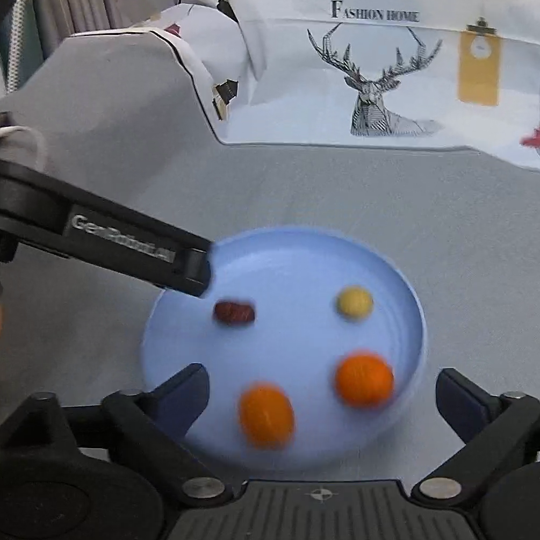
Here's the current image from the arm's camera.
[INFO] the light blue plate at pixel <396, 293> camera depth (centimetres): 30.0
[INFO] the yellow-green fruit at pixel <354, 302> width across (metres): 0.028
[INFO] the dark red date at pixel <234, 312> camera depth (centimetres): 29.3
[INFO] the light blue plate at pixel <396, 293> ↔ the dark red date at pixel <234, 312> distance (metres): 0.122
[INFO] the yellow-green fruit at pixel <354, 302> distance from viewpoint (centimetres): 29.6
